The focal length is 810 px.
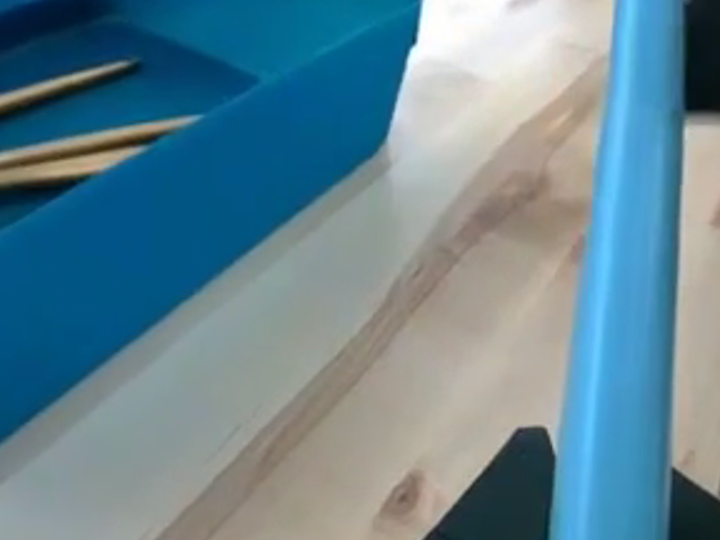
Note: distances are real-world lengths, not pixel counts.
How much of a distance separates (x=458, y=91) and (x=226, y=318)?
7.77 inches

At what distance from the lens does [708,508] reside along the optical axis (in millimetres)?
73

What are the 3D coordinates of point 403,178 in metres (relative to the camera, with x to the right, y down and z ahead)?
(0.020, -0.039, 0.353)

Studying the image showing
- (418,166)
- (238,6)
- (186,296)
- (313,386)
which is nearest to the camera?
(313,386)

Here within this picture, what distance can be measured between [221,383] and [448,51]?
0.264m

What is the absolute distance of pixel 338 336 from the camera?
0.911 ft

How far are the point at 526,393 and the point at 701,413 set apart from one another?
0.061 metres

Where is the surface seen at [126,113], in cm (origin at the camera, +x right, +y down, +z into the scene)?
(-9.8, -6.6, 37.3)

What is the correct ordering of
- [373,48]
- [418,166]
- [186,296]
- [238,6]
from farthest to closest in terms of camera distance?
[238,6] > [418,166] > [373,48] > [186,296]

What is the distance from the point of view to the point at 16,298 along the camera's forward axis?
21.6 centimetres

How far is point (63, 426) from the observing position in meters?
0.244

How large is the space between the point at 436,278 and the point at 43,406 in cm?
13.5

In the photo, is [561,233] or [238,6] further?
[238,6]

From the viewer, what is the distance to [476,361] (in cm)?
27.1

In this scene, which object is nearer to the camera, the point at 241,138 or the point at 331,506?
the point at 331,506

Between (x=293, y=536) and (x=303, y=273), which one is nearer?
(x=293, y=536)

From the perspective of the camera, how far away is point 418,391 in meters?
0.260

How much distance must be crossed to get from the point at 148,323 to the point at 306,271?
0.192 ft

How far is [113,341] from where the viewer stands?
0.261m

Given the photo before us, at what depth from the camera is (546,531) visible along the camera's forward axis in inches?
2.81

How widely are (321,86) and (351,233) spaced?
57 mm

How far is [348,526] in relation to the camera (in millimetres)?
221

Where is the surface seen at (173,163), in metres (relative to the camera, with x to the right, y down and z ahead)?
(-0.052, -0.030, 0.245)
